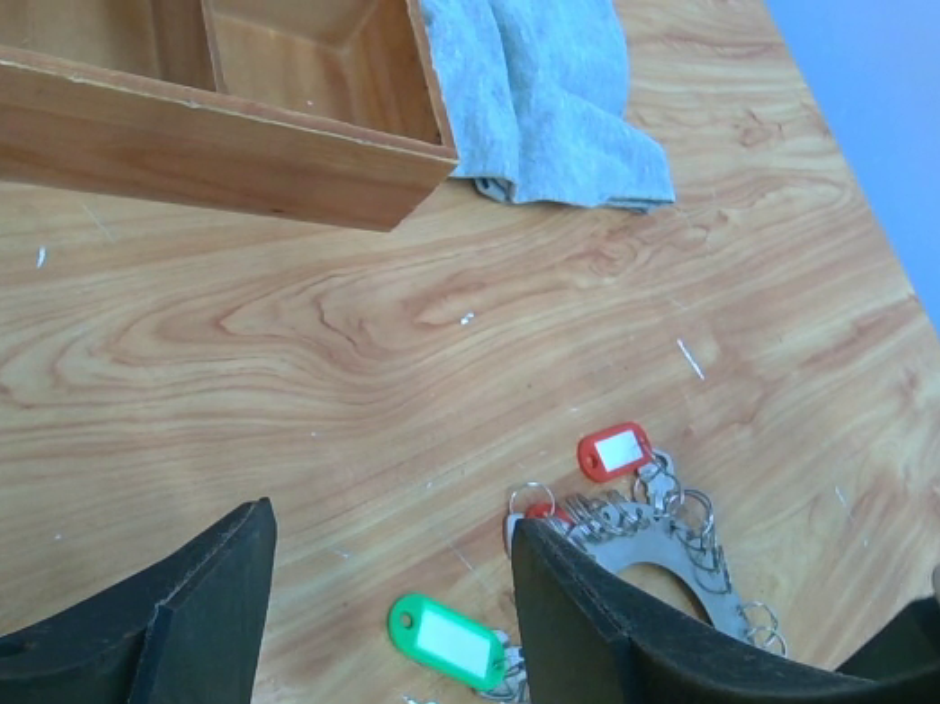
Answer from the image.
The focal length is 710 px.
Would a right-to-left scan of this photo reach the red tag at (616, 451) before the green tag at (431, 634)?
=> yes
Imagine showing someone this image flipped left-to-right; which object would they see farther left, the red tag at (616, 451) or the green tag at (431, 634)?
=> the red tag
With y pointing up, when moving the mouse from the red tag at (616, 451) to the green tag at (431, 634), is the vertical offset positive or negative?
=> negative
